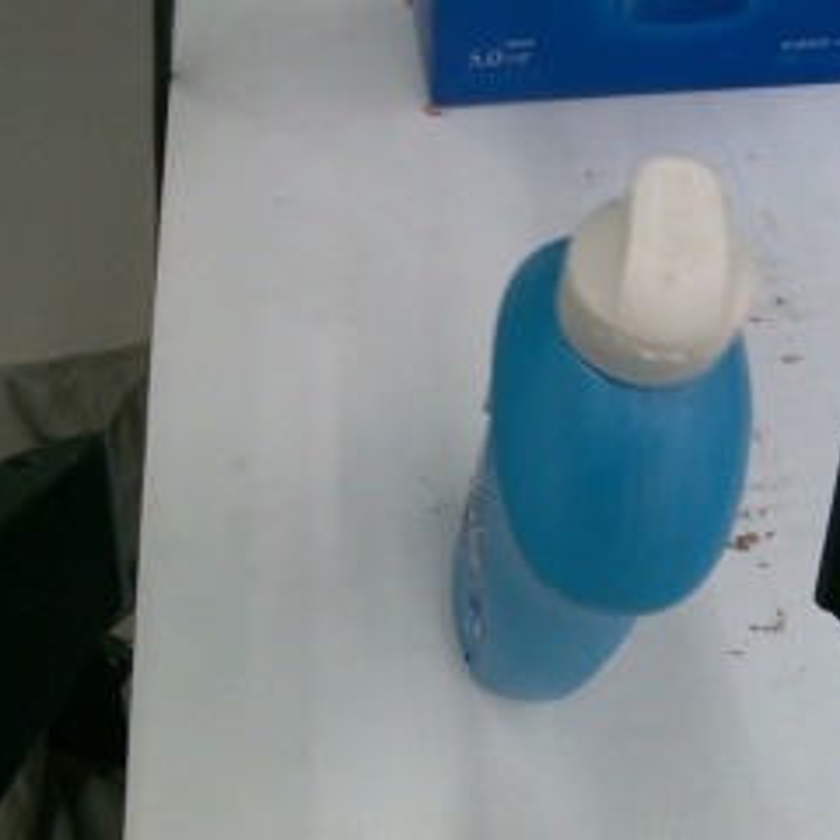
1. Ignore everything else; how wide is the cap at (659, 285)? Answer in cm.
About 3.2 centimetres across.
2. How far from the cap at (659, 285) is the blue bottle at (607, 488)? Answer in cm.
Looks like 3.8 centimetres.
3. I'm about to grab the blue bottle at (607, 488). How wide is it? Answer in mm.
I'd put it at 49 millimetres.
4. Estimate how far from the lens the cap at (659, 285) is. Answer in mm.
About 122 millimetres from the camera.
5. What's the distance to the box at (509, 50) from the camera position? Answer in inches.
That's 15.5 inches.
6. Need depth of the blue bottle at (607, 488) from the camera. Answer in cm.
About 13.8 centimetres.
